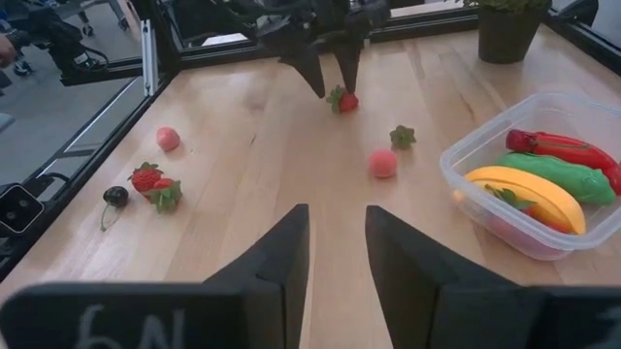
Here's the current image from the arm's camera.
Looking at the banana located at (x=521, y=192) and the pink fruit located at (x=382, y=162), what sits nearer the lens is the banana.
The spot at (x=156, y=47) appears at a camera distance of 65.0 cm.
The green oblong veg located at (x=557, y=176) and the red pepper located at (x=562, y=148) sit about 4.0 cm from each other.
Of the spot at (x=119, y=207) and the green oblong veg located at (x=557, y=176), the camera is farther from the spot at (x=119, y=207).
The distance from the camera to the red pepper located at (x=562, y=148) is 28.9 cm.
